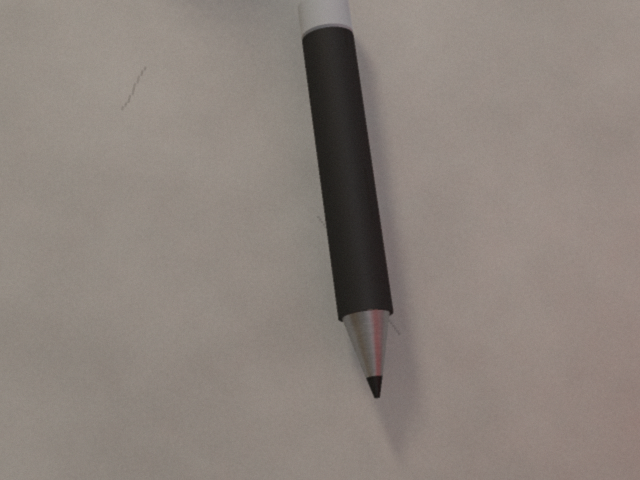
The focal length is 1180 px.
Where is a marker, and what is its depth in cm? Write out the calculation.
Pixel: (347, 181)
Edge pixels: (323, 201), (376, 193)
Apparent size = √((376 − 323)² + (201 − 193)²) = 54 px
Actual size ≈ 1.5 cm
Distance from the camera = focal length × actual size / apparent size = 1180 × 1.5 / 54 = 32.8 cm
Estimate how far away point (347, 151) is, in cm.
32.6
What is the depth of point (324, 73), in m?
0.333
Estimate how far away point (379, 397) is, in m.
0.315
